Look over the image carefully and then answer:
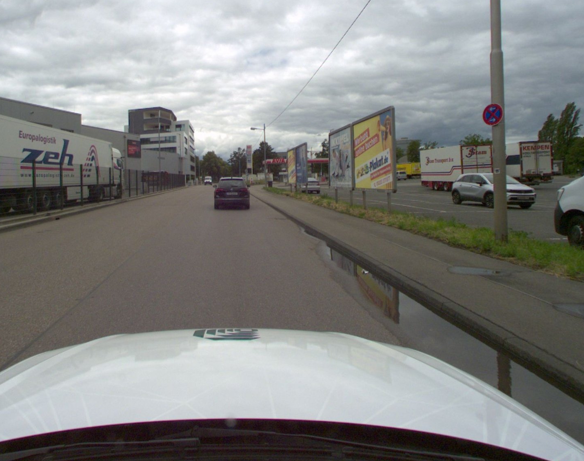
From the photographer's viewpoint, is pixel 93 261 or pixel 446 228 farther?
pixel 446 228

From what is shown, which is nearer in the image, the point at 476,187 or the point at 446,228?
the point at 446,228

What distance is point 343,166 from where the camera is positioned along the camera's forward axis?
18300 millimetres

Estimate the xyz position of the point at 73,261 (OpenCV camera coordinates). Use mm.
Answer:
(-4167, 609, 7057)

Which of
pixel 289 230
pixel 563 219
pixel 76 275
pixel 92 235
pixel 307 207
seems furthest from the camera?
pixel 307 207

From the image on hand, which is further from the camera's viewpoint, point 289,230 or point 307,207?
point 307,207

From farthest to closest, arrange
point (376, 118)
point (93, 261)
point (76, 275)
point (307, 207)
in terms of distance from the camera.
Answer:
point (307, 207), point (376, 118), point (93, 261), point (76, 275)

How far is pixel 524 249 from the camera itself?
7.20m

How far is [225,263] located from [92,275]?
2.26 meters

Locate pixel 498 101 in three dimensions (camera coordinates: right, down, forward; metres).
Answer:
(3.75, -2.42, 7.96)

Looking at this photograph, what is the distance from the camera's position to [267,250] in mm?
8594

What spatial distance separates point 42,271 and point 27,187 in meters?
8.74

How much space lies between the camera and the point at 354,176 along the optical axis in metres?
16.8

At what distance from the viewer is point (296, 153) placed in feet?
96.7

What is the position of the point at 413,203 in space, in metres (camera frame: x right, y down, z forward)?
(5.88, -1.44, 21.48)

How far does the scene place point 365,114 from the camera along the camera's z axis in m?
14.8

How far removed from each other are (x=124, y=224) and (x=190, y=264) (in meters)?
7.08

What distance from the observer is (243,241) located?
9570mm

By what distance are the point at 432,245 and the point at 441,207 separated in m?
11.1

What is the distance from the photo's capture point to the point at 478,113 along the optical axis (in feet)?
26.8

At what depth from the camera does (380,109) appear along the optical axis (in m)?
13.8

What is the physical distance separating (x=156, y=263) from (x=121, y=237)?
3.78 meters

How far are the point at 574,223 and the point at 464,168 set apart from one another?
94.0ft
